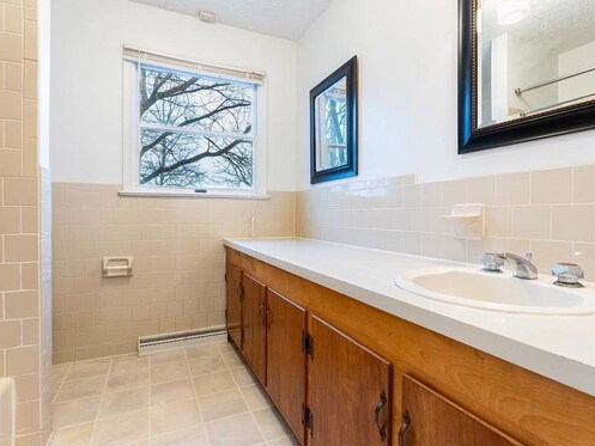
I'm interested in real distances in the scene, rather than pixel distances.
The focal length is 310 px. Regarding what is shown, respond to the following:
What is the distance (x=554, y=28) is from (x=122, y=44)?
2.49m

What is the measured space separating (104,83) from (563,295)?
2.73 metres

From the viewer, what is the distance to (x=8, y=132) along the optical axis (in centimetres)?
128

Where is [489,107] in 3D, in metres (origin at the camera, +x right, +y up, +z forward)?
(0.75, 0.45, 1.22)

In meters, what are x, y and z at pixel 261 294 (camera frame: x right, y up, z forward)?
(-0.20, -0.39, 1.69)

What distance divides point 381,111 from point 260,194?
4.12 feet

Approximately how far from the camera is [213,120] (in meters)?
2.54

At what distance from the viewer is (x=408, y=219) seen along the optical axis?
5.11 feet

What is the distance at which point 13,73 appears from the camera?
1.28 m

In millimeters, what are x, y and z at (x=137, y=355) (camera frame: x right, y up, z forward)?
(-1172, -967, 2239)

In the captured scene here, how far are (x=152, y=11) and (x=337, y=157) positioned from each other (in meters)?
1.77

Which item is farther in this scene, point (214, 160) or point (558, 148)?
point (214, 160)

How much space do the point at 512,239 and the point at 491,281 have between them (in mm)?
195

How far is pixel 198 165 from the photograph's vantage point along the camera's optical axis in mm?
2508

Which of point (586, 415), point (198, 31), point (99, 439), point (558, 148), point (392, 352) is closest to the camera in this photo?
point (586, 415)

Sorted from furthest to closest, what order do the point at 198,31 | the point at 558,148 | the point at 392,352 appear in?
the point at 198,31, the point at 558,148, the point at 392,352

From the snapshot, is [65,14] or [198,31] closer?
[65,14]

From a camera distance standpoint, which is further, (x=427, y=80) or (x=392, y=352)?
(x=427, y=80)

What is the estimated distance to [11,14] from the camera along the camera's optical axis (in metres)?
1.27

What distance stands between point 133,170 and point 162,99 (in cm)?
61

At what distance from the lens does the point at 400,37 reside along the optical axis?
162 centimetres

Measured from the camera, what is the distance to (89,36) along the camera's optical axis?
2101 millimetres

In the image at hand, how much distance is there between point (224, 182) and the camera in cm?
258
